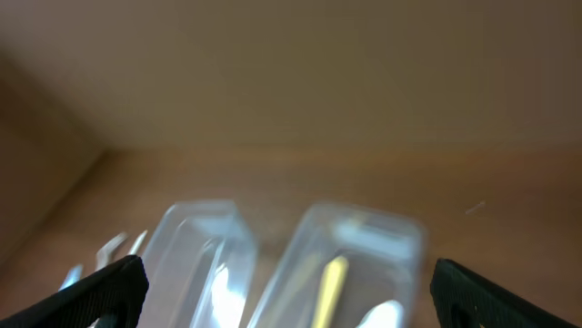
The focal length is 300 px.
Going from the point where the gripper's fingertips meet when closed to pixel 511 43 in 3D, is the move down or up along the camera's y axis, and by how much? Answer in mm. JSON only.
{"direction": "up", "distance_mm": 163}

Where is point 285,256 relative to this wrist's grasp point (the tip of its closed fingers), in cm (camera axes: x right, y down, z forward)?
(-0.5, 10.5, 34.7)

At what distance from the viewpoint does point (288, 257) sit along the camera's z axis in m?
0.438

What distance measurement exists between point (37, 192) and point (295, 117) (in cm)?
73.8

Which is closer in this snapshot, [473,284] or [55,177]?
[473,284]

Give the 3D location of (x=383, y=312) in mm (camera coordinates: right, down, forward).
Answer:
(111, 174, 343)

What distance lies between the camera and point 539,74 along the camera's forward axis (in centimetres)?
32.9

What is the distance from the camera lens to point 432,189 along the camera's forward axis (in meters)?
0.423

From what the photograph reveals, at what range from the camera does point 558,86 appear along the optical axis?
1.087 feet

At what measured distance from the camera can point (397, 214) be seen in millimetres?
418

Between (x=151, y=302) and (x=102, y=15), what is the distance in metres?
0.485

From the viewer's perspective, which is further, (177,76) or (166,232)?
(177,76)

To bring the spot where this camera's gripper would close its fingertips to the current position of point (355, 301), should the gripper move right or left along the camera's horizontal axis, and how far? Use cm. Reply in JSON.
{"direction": "right", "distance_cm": 8.3}

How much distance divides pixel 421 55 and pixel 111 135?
0.839 metres

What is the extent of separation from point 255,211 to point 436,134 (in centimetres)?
31.9

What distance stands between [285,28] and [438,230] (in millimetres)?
335

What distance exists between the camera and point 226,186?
0.593m

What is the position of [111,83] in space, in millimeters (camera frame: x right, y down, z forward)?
(-389, -175, 644)

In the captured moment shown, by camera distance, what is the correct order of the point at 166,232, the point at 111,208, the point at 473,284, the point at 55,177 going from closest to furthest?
the point at 473,284 < the point at 166,232 < the point at 111,208 < the point at 55,177

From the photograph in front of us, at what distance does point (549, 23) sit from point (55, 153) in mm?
1044

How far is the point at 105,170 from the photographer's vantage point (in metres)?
0.828

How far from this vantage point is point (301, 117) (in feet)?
1.708

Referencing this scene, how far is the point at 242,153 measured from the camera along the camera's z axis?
64.3 centimetres

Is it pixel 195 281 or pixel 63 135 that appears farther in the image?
pixel 63 135

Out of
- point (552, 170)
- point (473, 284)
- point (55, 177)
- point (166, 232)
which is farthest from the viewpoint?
point (55, 177)

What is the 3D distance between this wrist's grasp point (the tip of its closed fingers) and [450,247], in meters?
0.344

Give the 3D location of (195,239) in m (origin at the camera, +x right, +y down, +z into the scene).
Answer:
(-0.166, 0.137, 0.530)
